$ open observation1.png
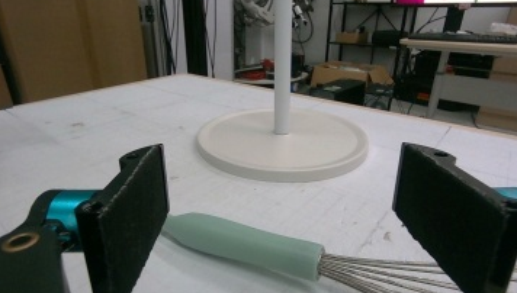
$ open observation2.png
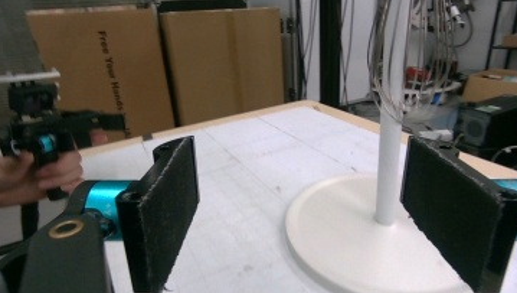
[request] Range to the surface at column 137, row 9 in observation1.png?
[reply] about 2.06 metres
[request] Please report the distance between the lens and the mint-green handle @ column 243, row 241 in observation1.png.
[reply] about 0.20 metres
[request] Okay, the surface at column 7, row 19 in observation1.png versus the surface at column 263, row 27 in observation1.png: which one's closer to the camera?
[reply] the surface at column 7, row 19 in observation1.png
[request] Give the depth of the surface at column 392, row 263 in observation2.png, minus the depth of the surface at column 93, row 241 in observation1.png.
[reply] 0.20 metres
